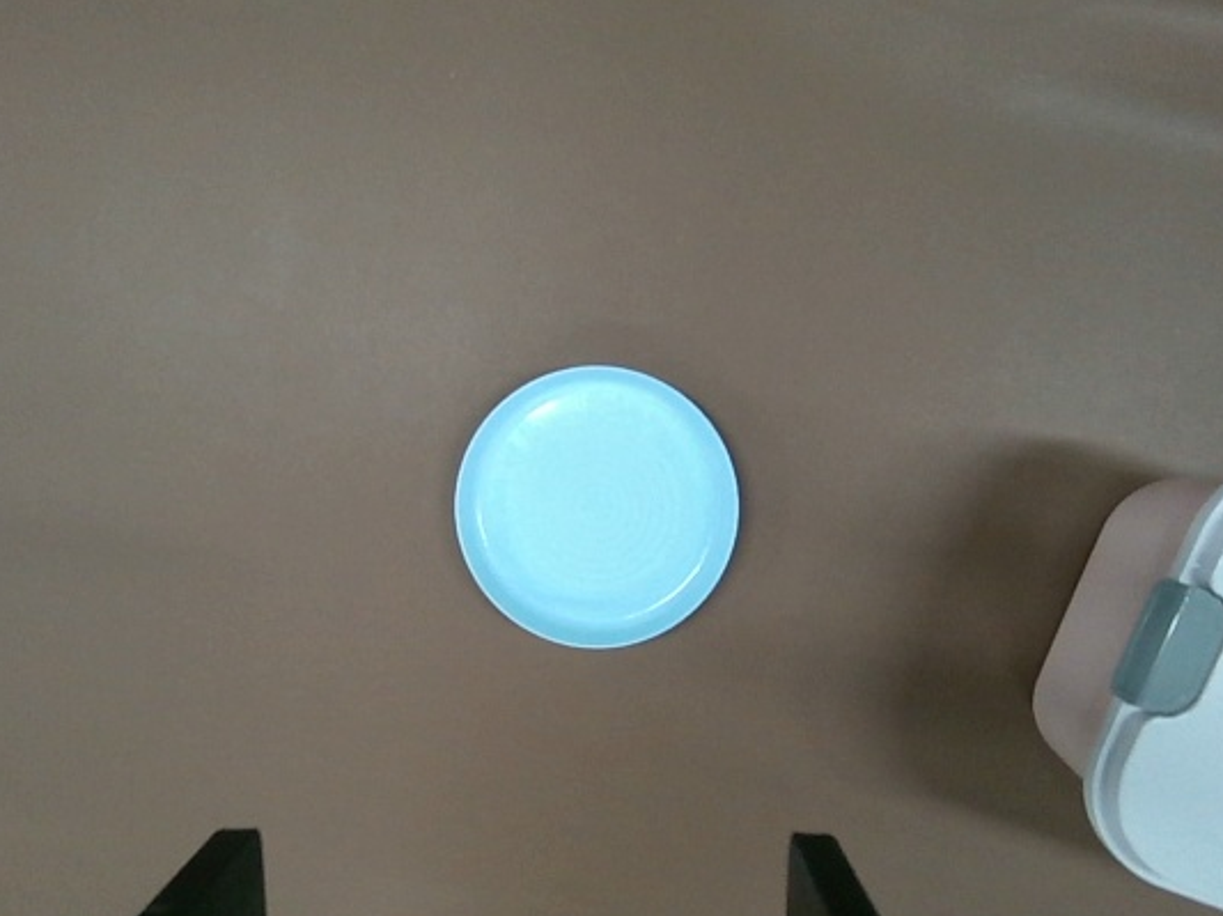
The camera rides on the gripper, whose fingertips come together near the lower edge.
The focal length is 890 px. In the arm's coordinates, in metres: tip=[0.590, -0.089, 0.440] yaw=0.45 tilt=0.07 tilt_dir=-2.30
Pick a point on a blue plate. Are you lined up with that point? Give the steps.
Blue plate: pixel (597, 485)
Spot straight below the gripper: (608, 565)
Offset right in the image ≈ -0.005 m
Offset up in the image ≈ 0.054 m
Image right, in the arm's axes = (cos(yaw), sin(yaw)) = (cos(0.45), sin(0.45)) = (0.900, 0.435)
Image up, in the arm's axes = (-sin(yaw), cos(yaw)) = (-0.435, 0.900)
Move = offset right · image right + offset up · image up = -0.005 · (0.900, 0.435) + 0.054 · (-0.435, 0.900) = (-0.028, 0.046) m
Goal = tip + move = (0.590, -0.089) + (-0.028, 0.046) = (0.562, -0.043) m
Length of the move = √((-0.028)² + 0.046²) = 0.054 m
Lined up (within 0.02 m)? 0.054 ≥ 0.02, so no
